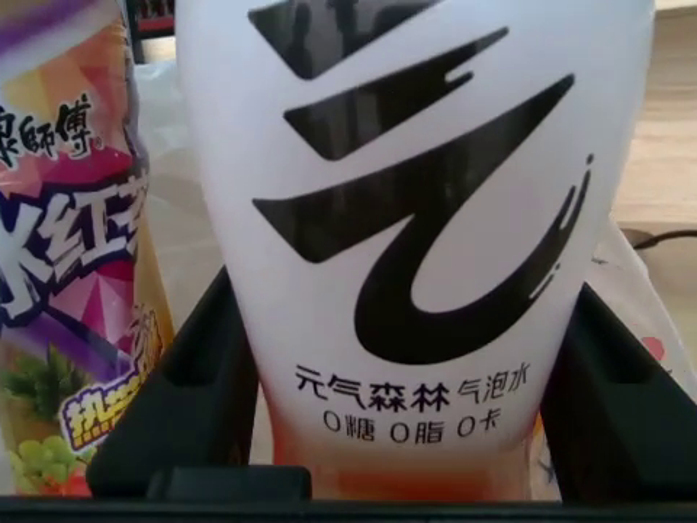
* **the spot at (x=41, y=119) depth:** 0.096 m
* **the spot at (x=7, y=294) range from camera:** 0.101 m
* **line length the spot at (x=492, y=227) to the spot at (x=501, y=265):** 0.006 m
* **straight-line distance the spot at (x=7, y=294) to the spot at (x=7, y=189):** 0.023 m
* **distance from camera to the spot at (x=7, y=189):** 0.094 m
